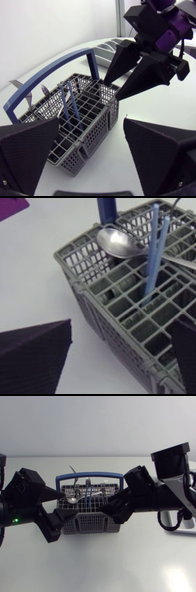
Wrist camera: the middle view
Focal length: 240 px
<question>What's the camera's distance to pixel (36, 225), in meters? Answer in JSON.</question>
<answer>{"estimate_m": 0.528}</answer>
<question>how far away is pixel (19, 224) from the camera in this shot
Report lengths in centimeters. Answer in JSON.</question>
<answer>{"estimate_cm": 55.2}</answer>
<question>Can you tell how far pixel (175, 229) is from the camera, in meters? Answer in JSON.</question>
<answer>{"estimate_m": 0.232}</answer>
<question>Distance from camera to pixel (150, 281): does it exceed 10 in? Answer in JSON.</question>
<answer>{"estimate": false}</answer>
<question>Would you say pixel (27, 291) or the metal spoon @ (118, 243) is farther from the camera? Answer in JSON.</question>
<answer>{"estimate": "pixel (27, 291)"}</answer>
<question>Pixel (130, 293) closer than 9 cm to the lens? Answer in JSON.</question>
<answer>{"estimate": false}</answer>
